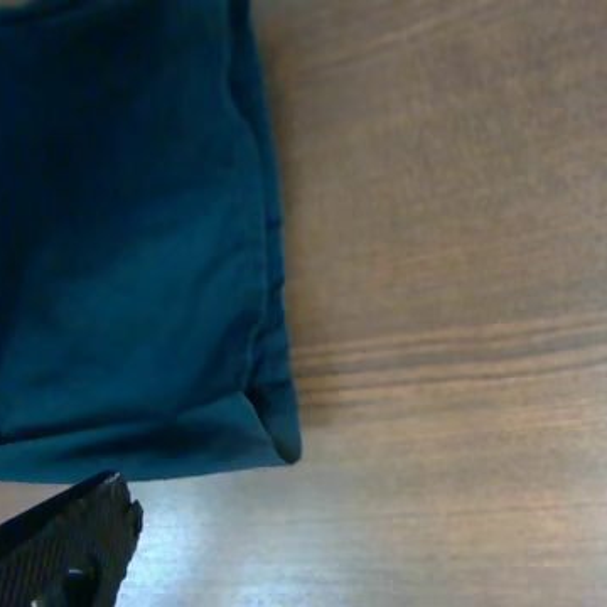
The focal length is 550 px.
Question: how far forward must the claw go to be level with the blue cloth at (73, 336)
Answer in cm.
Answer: For the fingertips to be even with the blue cloth at (73, 336), the arm must advance 23.9 cm.

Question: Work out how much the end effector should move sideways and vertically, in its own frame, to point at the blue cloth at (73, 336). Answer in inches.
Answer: The sideways and vertical offset from the gripper's axis to the blue cloth at (73, 336) is 8.1 in to the left and 3.8 in down.

